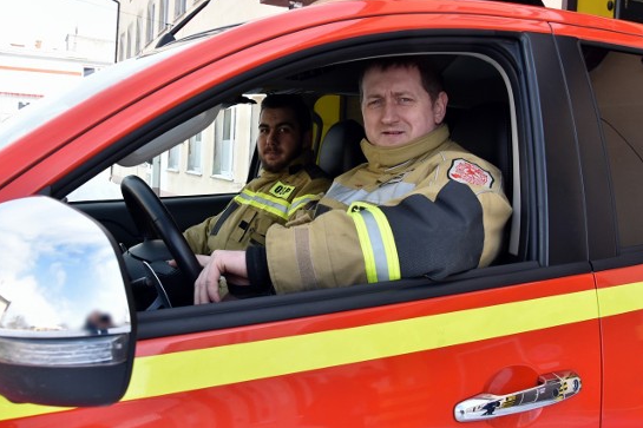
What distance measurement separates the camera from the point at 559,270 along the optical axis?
3.97 ft

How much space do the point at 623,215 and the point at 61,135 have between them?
1.24 meters

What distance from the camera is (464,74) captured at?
180 cm

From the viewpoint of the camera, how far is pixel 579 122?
4.19 ft

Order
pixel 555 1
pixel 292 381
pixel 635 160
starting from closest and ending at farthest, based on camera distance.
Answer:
pixel 292 381 → pixel 635 160 → pixel 555 1

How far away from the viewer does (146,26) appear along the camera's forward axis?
64.8ft

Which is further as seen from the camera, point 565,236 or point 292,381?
point 565,236

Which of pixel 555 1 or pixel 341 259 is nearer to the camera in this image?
pixel 341 259

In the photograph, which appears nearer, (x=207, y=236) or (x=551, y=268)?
(x=551, y=268)

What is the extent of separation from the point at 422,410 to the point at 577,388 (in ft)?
1.13

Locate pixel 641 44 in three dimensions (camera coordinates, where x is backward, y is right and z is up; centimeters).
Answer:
(-148, 80, 43)

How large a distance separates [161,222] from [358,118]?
52.7 inches

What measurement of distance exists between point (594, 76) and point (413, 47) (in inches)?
19.7

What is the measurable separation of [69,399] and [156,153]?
840 millimetres

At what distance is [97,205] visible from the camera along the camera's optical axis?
272 centimetres

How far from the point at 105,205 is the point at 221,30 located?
1.79 m

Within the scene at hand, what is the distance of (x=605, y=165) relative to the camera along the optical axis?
4.23 ft

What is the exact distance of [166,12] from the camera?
54.9 ft

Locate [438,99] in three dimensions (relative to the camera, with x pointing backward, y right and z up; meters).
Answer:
(-1.69, 0.33, 0.33)

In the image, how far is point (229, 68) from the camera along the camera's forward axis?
3.25 feet

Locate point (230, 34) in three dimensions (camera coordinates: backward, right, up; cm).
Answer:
(-104, -16, 32)

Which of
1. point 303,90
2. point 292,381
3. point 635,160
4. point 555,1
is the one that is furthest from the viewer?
point 555,1

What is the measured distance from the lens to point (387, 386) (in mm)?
1004
